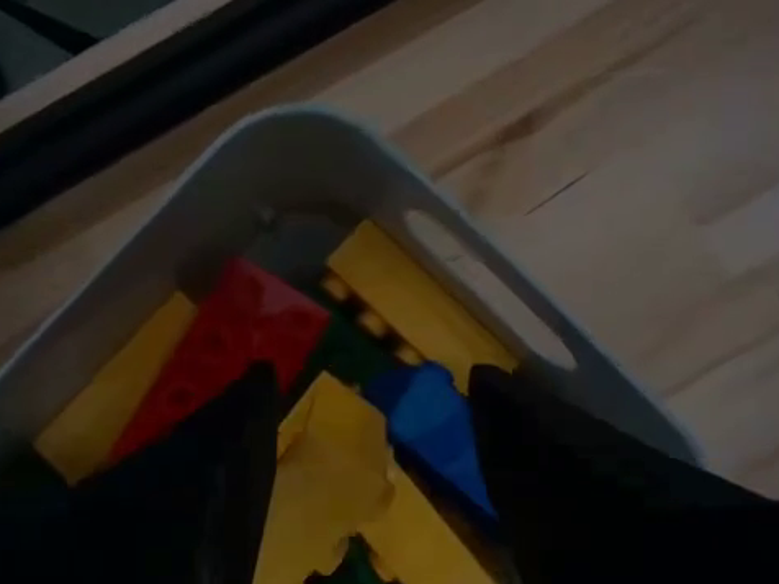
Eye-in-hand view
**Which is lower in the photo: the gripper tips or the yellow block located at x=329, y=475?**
The yellow block located at x=329, y=475.

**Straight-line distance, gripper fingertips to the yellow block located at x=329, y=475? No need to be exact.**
0.03 m.

